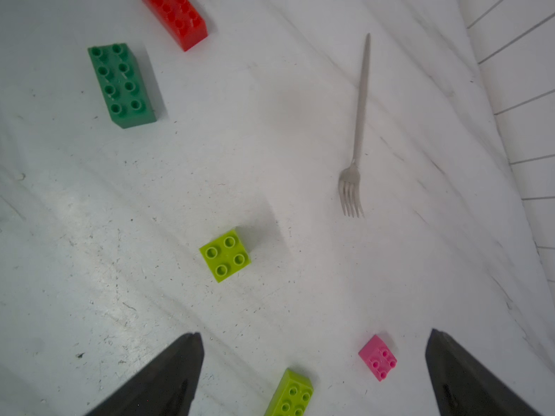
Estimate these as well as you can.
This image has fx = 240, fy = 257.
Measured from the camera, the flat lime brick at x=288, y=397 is 252 millimeters away.
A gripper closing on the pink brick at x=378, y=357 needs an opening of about 32 millimeters.
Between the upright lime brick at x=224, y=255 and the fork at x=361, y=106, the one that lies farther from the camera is the fork.
